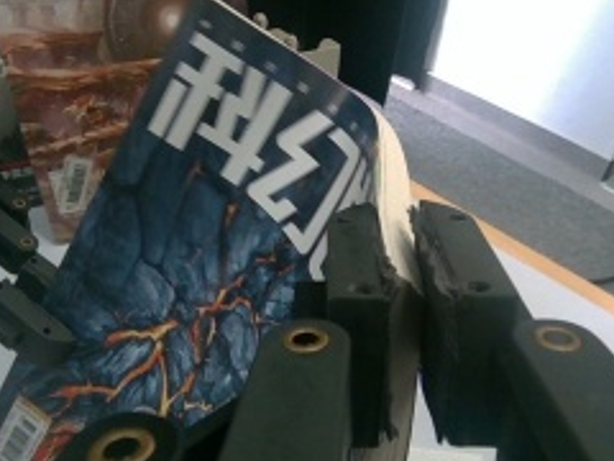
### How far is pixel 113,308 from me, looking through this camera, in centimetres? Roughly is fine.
22 cm

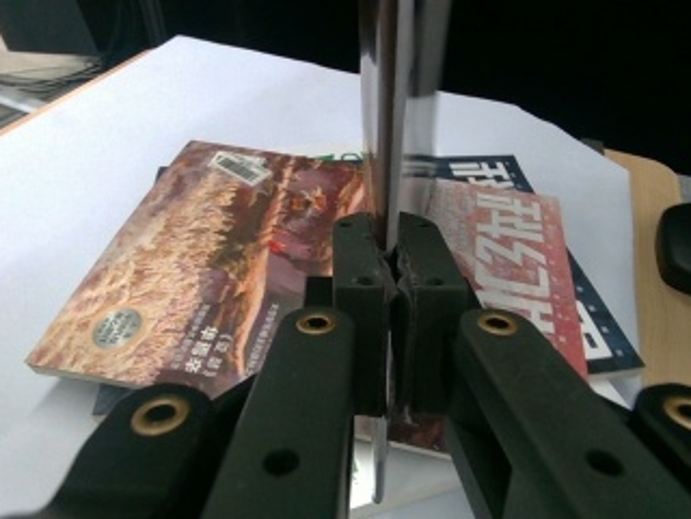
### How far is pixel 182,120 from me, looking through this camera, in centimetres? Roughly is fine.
42 cm

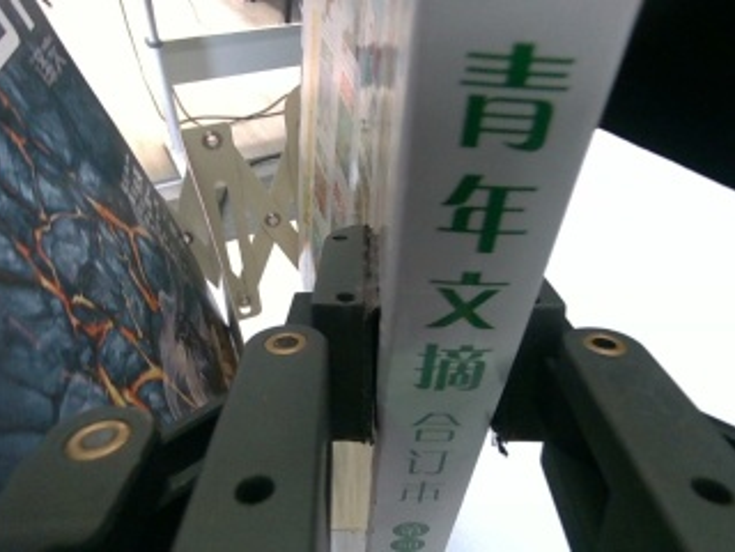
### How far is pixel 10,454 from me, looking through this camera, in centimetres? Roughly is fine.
10 cm

